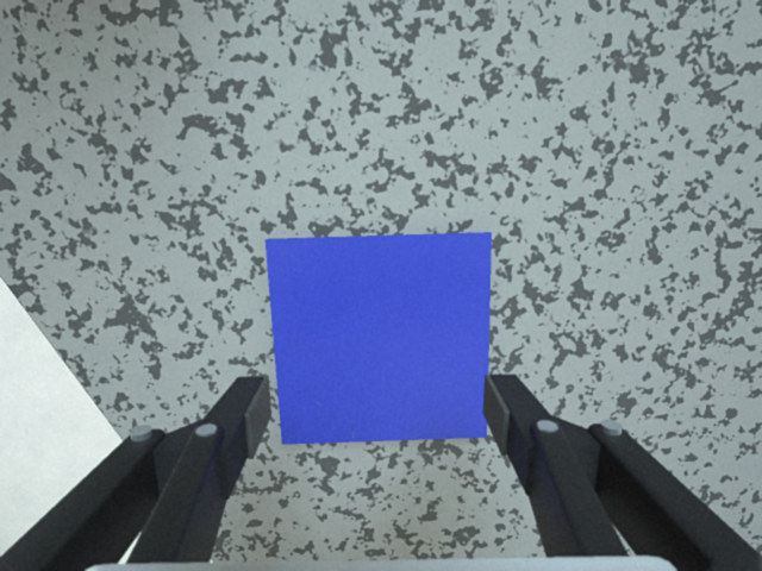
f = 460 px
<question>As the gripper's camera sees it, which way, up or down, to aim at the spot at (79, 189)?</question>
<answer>up</answer>
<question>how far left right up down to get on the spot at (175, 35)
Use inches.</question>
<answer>3.0 left; 4.6 up</answer>
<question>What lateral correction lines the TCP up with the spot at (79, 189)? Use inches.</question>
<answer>4.7 left</answer>
